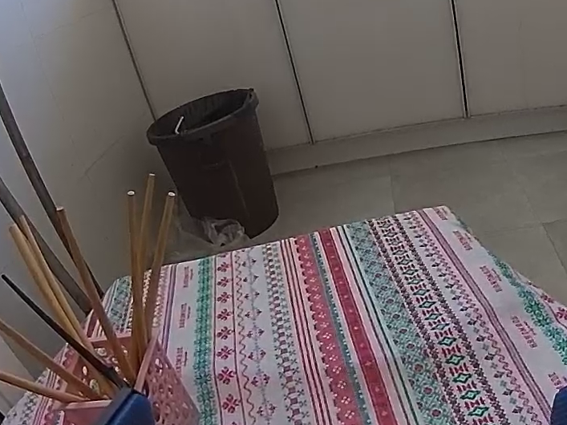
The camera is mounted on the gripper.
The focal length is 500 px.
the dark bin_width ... 21.6 centimetres
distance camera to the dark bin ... 96.0 centimetres
